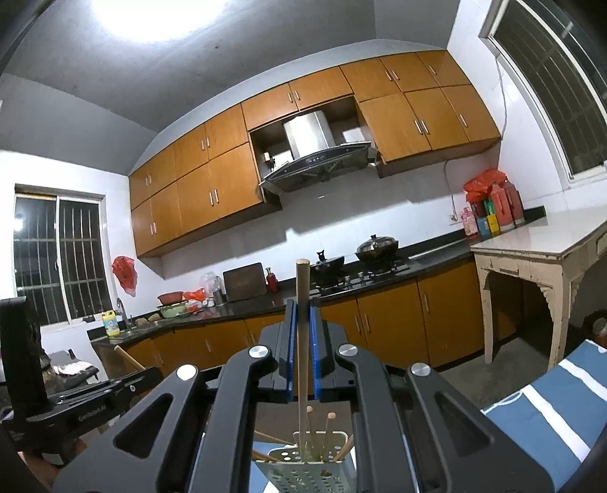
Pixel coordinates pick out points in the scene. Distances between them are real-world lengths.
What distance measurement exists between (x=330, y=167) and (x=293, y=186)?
0.371 m

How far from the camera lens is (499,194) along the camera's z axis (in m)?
1.228

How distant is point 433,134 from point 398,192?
0.579 meters

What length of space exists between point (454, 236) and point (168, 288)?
2.977 m

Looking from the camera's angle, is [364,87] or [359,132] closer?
[364,87]

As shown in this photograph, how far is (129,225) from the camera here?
2075 millimetres

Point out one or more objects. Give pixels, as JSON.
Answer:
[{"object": "perforated metal holder", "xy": [303, 471]}]

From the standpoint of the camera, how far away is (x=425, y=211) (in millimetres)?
1736

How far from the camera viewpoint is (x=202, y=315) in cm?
177.2

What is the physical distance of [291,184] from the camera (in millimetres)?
1825

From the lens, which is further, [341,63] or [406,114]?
[341,63]

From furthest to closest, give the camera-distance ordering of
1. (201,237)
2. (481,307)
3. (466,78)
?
(201,237) > (466,78) > (481,307)

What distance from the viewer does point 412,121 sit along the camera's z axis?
1402 millimetres

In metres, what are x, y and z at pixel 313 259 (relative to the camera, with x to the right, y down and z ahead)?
(0.083, 0.110, 1.973)

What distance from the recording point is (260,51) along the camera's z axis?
145.4cm

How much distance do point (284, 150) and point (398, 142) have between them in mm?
1032

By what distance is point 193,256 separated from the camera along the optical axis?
90.36 inches

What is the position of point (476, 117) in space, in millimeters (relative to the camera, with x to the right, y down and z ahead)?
(1372, -1021, 1263)
